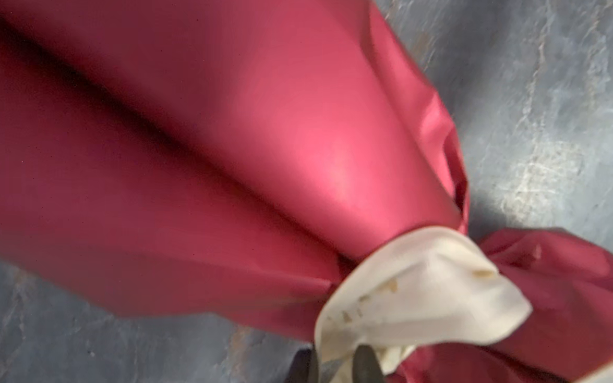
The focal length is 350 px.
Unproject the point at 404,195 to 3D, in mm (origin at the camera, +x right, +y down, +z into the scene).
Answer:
(22, 1, 77)

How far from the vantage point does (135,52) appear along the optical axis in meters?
0.07

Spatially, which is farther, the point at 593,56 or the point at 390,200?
the point at 593,56

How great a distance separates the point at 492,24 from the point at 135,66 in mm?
127

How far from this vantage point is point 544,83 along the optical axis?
0.13m

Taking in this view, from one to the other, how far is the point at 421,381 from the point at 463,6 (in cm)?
12.4

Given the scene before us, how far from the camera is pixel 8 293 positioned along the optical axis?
0.541ft

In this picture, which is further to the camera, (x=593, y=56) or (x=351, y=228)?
(x=593, y=56)

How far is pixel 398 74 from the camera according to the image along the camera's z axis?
0.08 meters

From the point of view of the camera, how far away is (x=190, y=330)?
15.8cm

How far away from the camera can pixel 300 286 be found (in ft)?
0.27

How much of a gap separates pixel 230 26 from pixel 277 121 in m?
0.02

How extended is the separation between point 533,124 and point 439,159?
0.222 ft

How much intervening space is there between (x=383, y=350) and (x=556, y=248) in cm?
5.6

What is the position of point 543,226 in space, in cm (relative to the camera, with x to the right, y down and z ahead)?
(9.5, 1.3, 13.6)

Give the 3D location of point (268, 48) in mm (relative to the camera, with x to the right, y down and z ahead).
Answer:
(-7, -26, 67)

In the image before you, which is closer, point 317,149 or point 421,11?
point 317,149

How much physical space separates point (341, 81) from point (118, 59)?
4.2 cm

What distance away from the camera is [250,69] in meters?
0.07

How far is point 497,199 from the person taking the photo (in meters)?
0.14

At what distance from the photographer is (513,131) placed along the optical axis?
13.3 centimetres
